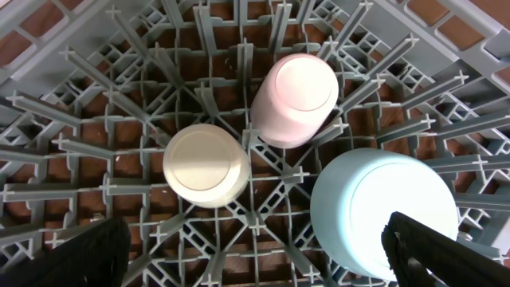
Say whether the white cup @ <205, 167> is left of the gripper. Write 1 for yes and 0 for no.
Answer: 1
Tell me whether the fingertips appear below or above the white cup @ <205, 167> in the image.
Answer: below
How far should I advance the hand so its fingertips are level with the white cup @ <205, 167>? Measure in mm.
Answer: 91
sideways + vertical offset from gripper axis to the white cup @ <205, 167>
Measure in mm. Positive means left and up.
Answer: 34, -23
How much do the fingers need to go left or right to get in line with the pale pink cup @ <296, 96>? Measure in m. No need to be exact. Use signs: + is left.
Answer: -0.03
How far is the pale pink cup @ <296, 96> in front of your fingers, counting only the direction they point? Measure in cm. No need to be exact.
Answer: 13
